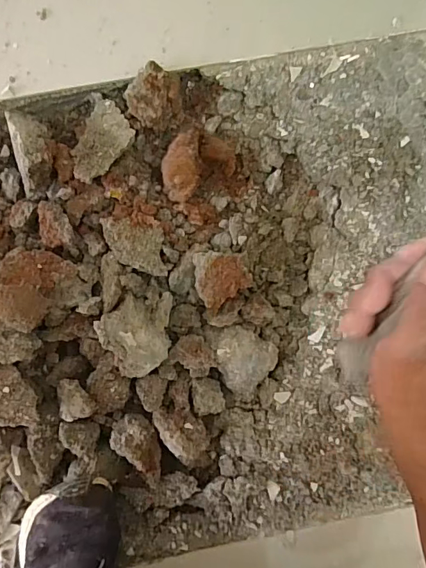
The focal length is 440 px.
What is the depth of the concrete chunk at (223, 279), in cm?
54.1
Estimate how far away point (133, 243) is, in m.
0.530
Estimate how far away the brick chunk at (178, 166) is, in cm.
54.6
